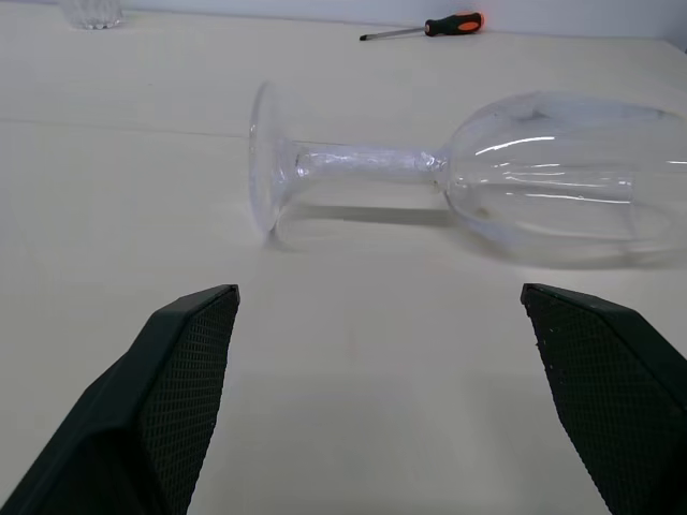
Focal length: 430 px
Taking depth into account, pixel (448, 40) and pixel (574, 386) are five hundred twenty-eight millimetres apart.
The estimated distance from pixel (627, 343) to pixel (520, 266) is one hundred forty millimetres.
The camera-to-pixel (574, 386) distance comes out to eighty-one millimetres.
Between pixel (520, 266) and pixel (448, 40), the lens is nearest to pixel (520, 266).
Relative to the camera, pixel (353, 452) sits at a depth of one hundred thirty-six millimetres.
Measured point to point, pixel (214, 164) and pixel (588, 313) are two hundred thirty-six millimetres apart.
